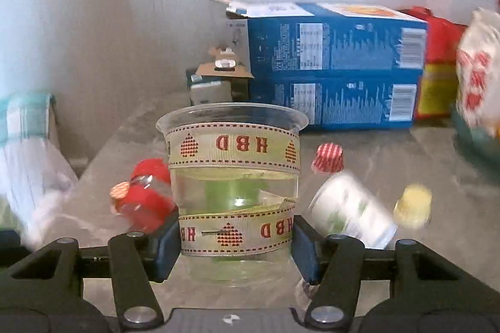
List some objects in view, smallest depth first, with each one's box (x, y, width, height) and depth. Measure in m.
1. white plastic bottle: [307, 144, 90, 105]; 0.293 m
2. yellow bottle cap: [394, 184, 38, 45]; 0.332 m
3. red checkered lid: [312, 143, 32, 30]; 0.430 m
4. blue cardboard box: [226, 1, 201, 78]; 0.475 m
5. blue cardboard box: [249, 72, 171, 57]; 0.521 m
6. small cardboard box: [186, 48, 67, 57]; 0.642 m

